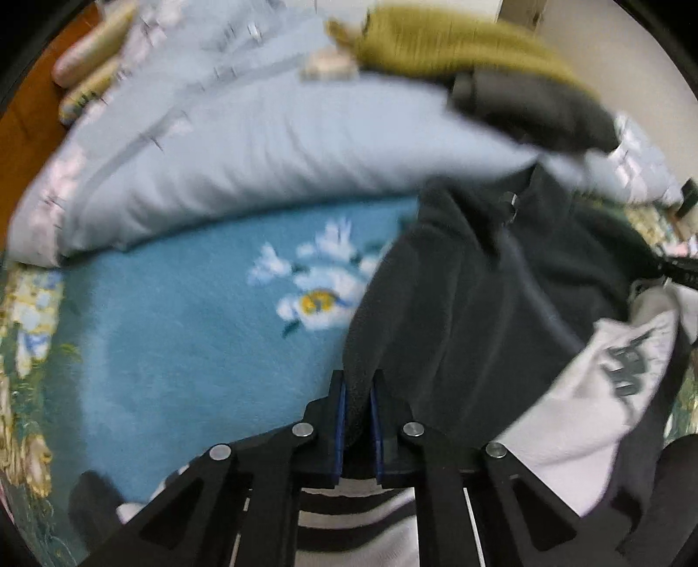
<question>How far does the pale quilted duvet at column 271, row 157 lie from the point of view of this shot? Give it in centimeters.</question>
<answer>Roughly 19.7 centimeters.</answer>
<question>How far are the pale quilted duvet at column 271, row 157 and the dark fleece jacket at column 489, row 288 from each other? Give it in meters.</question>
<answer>Roughly 0.205 meters.</answer>
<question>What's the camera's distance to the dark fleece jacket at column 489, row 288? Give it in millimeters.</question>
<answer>Roughly 176 millimeters.</answer>
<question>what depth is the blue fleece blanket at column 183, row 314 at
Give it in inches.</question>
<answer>Roughly 7.2 inches.</answer>
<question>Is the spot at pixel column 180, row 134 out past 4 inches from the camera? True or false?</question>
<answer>True.</answer>
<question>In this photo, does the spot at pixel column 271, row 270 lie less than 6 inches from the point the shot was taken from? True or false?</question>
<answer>False.</answer>
